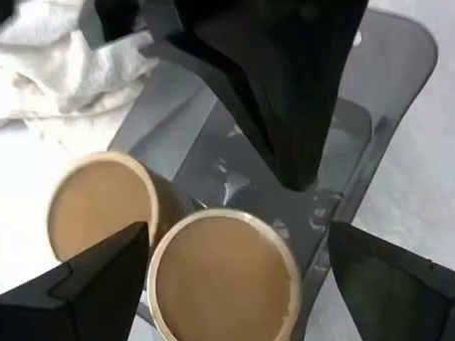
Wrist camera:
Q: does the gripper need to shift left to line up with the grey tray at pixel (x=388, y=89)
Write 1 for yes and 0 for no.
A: 0
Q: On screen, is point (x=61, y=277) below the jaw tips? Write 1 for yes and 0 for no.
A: 1
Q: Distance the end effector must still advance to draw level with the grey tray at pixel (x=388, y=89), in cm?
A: 14.6 cm
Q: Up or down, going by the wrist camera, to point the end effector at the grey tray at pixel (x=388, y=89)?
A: Up
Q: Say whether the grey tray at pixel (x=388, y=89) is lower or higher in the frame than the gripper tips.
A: Higher
